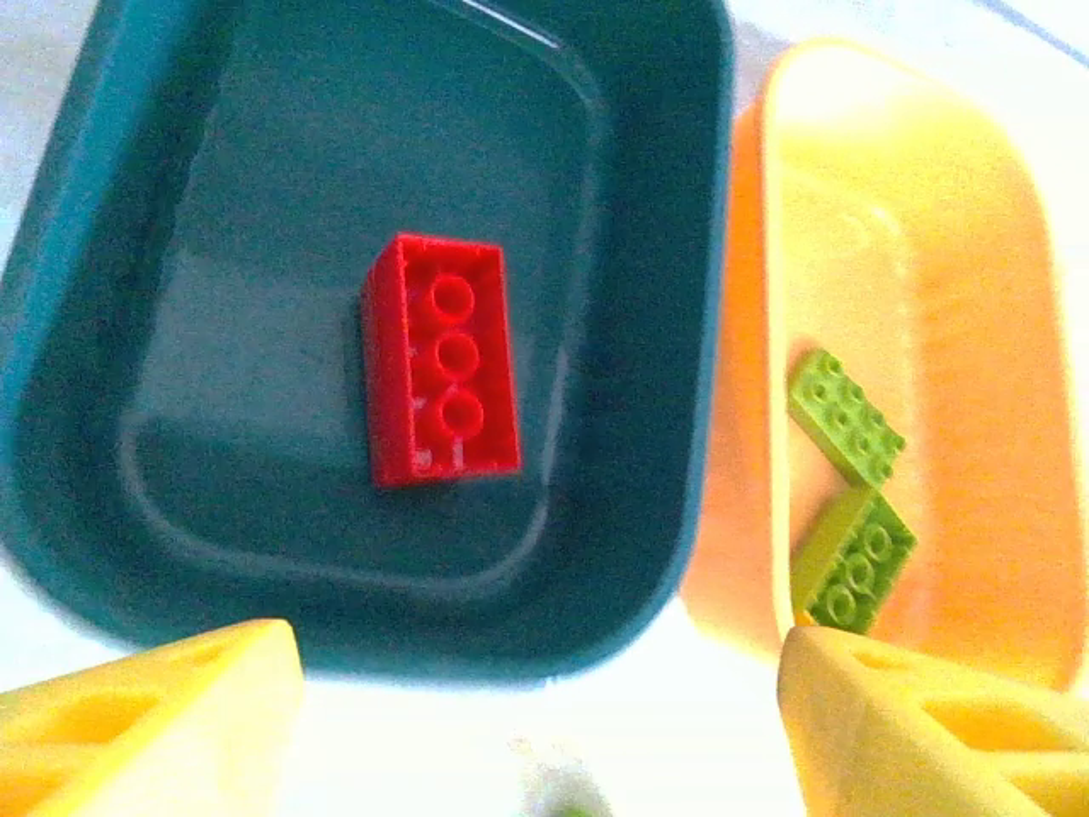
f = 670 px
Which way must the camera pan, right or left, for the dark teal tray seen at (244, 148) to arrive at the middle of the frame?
Left
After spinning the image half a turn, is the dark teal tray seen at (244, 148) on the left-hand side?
No
